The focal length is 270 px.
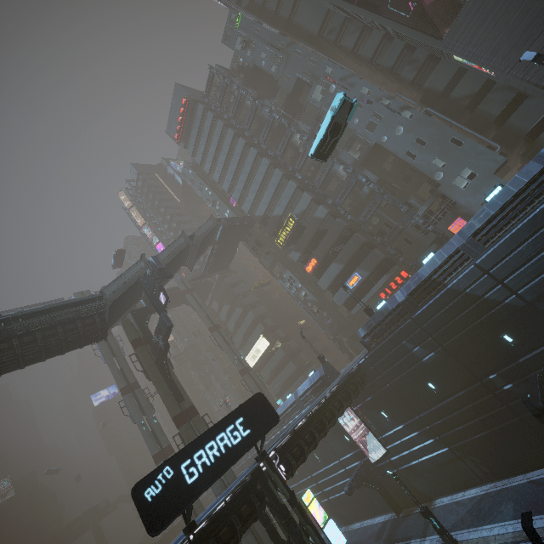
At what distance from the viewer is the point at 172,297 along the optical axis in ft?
168

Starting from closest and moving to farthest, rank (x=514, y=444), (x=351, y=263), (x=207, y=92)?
(x=514, y=444), (x=351, y=263), (x=207, y=92)

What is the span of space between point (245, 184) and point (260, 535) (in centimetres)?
4169

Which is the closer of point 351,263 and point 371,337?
point 371,337

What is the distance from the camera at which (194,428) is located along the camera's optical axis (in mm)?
25406

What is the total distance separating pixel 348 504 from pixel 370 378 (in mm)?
16907

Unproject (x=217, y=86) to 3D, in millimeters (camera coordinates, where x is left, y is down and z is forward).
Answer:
(9606, -32540, 47656)

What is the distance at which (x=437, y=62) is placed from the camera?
28.6m

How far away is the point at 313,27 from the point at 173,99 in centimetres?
2866

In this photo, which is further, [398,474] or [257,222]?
[257,222]

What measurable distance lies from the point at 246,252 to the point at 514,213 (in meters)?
53.5

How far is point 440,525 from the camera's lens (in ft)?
60.5

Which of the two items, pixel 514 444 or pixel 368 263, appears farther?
pixel 368 263

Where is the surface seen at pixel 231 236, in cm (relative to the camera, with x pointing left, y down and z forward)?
(662, -578, 4459)

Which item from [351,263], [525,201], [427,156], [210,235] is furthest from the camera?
[210,235]

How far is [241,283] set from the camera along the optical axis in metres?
57.8

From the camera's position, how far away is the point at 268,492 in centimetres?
1552

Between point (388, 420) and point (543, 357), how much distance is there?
513 inches

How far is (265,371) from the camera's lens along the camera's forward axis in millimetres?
53000

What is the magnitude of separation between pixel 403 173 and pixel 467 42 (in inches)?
524

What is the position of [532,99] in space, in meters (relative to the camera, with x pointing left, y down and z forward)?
(-23.29, -15.46, 24.31)

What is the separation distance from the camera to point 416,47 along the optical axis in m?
29.5

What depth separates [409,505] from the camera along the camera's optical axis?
25141 mm
